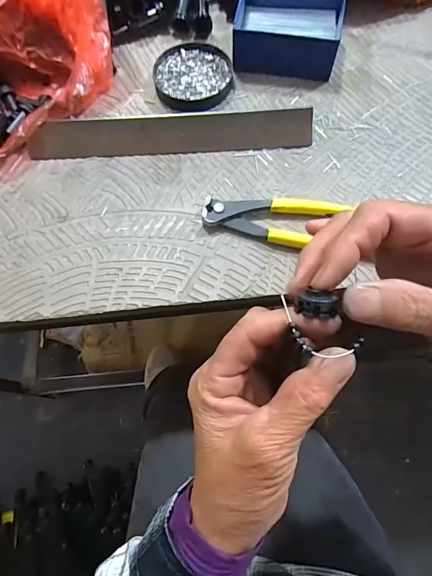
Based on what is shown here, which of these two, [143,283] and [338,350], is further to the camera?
[143,283]

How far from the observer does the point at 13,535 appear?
36.35 inches

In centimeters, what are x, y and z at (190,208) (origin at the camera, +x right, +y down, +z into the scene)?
(-2.4, -7.6, 35.7)

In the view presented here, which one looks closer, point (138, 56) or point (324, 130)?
point (324, 130)

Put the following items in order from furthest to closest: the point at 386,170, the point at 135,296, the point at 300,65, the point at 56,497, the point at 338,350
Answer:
the point at 56,497 → the point at 300,65 → the point at 386,170 → the point at 135,296 → the point at 338,350

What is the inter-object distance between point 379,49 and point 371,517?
559 mm

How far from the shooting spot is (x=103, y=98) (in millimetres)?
413

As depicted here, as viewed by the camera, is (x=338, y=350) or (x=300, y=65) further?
(x=300, y=65)

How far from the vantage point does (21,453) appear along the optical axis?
3.539 ft

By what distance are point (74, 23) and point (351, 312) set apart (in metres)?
0.420

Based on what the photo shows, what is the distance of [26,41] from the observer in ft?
1.299

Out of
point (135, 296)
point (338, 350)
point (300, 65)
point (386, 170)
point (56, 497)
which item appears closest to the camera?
point (338, 350)

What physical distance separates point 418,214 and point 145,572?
0.213 meters

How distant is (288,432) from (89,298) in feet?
0.734

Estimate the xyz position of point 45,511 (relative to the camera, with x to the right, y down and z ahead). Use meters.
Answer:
(-0.414, 0.541, 0.909)

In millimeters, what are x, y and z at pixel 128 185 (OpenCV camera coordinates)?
(-86, -101, 369)

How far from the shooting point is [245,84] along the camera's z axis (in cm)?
41.8

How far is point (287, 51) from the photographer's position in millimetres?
401

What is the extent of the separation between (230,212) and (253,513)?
241 mm

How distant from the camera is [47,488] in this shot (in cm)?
93.5

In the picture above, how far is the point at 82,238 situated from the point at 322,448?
38.0 cm

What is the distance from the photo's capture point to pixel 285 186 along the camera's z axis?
0.363 m

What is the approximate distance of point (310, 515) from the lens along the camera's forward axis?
0.435 meters
